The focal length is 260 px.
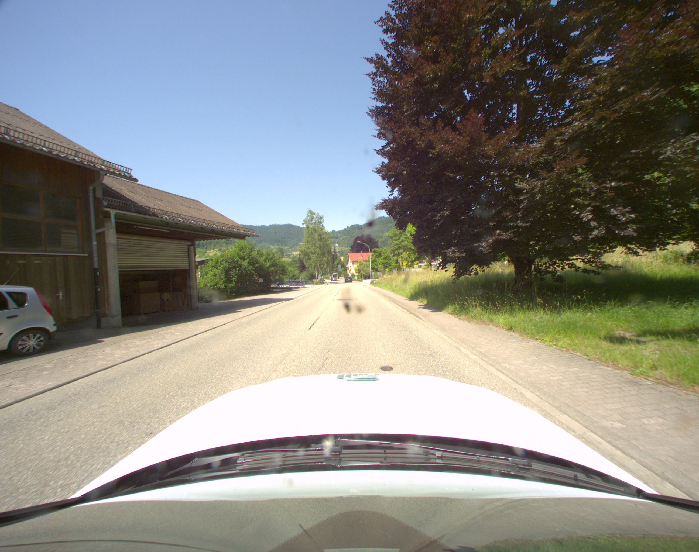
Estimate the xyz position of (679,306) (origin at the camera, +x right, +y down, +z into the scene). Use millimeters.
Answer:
(7236, 700, 5814)

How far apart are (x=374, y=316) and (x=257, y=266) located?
23479 millimetres

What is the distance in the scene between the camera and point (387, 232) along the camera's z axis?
133 ft

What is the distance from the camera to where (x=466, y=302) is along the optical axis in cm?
852

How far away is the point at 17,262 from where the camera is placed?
719cm

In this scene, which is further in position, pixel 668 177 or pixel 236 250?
pixel 236 250

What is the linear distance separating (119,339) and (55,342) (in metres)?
1.19

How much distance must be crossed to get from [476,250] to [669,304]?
4307 mm

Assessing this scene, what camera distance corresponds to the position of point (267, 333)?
7504mm

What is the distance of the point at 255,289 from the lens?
103ft

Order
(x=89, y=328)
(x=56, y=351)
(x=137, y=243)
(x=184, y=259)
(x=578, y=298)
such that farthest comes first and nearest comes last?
1. (x=184, y=259)
2. (x=137, y=243)
3. (x=89, y=328)
4. (x=578, y=298)
5. (x=56, y=351)

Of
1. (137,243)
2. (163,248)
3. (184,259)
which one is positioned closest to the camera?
(137,243)

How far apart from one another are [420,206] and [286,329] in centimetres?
539

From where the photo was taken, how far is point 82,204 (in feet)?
28.5

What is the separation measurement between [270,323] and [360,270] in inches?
2187

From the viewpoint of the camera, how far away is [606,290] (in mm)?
8110

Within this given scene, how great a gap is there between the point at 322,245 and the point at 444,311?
2012 inches

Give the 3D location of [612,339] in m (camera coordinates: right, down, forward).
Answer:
(4.66, 1.16, 4.73)

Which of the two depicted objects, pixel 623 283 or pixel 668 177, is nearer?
pixel 668 177

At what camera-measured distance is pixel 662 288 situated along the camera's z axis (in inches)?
282

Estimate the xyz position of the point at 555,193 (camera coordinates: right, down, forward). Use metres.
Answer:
(4.58, -1.83, 5.97)

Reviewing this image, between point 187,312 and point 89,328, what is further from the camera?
point 187,312

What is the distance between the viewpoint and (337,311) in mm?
11352
